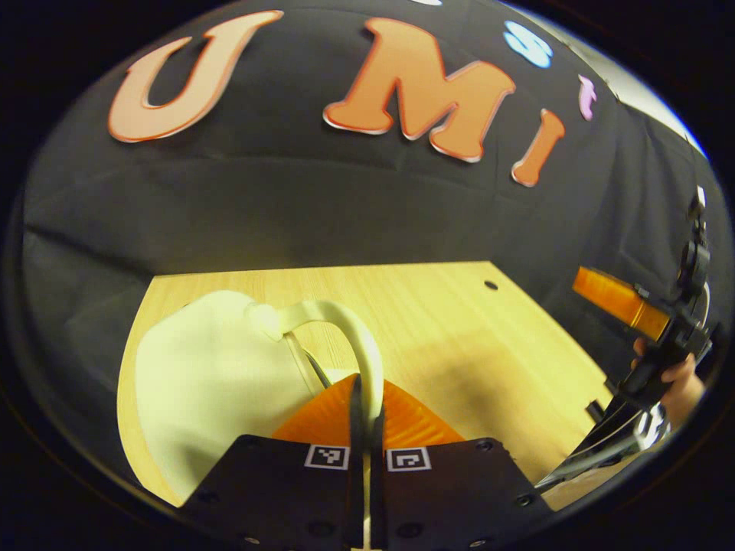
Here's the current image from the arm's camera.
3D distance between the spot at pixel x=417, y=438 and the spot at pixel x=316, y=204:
48.5 centimeters.
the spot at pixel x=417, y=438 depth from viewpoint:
7.3 centimeters.
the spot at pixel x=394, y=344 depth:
46.4 centimeters.
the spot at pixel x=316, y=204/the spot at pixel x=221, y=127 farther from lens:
The spot at pixel x=316, y=204.
